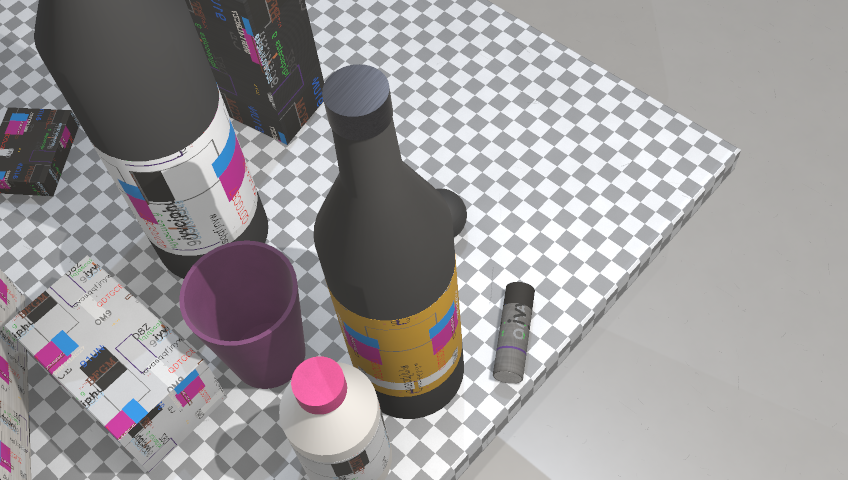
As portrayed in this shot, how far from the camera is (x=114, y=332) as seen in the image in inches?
25.37

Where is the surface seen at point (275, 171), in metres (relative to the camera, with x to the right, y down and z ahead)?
(-0.120, -0.055, 0.785)

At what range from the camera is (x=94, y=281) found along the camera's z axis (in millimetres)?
666

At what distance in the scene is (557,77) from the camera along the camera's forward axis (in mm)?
816

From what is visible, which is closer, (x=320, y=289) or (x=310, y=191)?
(x=320, y=289)

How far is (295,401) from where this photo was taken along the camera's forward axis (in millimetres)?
560

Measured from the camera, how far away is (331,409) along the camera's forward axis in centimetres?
54.7

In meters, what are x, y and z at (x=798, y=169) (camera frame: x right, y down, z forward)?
(0.683, -0.129, 1.774)

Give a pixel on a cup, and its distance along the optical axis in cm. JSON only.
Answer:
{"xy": [246, 308], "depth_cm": 68.9}

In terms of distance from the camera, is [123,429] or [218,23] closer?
[123,429]

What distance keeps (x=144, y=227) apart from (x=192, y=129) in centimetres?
12.0

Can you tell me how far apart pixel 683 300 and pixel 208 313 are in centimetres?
115.7

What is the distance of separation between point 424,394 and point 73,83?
287 millimetres

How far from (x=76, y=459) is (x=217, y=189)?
21.0 cm

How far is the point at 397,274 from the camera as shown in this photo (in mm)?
504

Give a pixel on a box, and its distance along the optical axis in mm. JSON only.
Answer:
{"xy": [118, 362], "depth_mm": 633}

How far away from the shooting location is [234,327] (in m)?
0.691

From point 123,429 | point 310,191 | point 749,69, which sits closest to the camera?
point 123,429

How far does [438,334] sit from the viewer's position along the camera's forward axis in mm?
577
